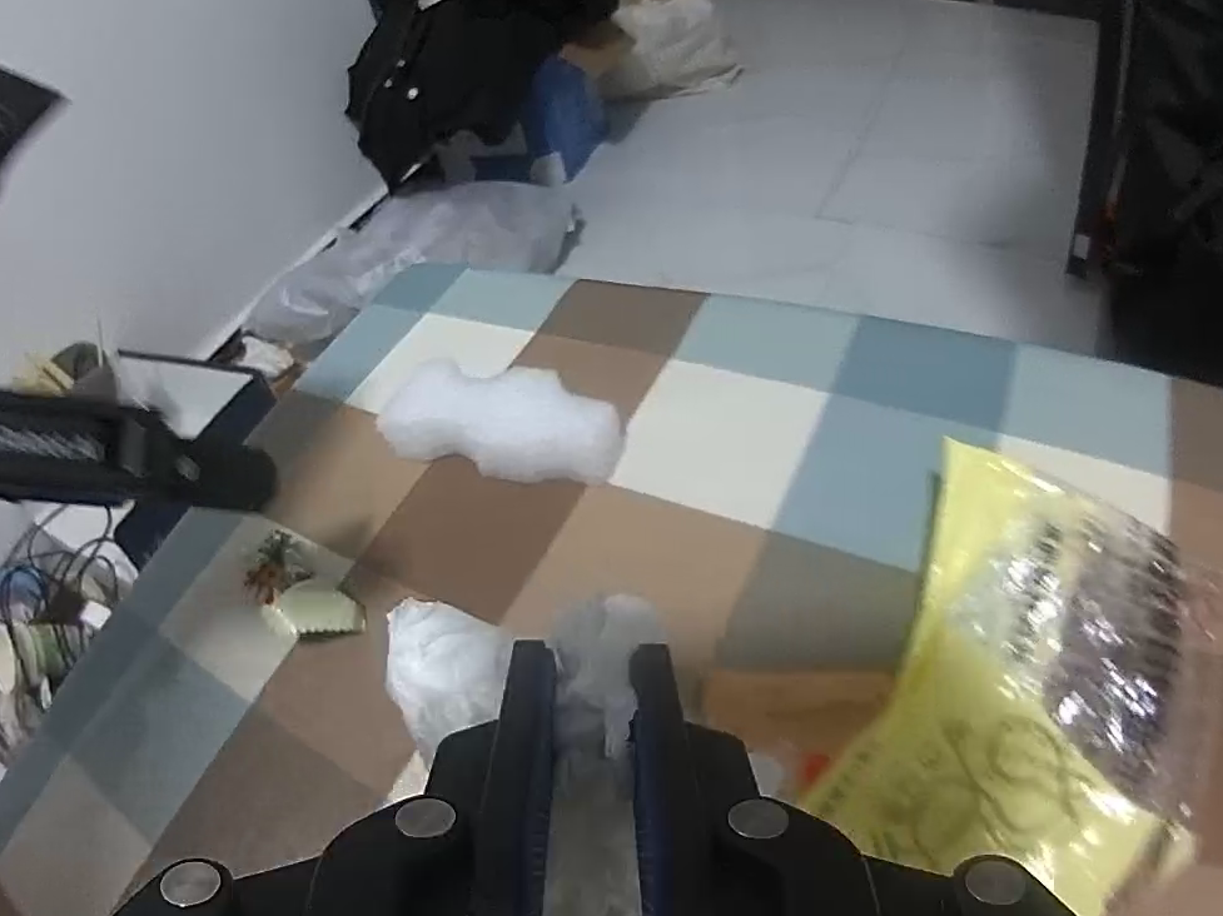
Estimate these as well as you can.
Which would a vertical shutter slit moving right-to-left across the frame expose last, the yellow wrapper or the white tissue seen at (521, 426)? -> the white tissue
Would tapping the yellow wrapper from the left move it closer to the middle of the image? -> no
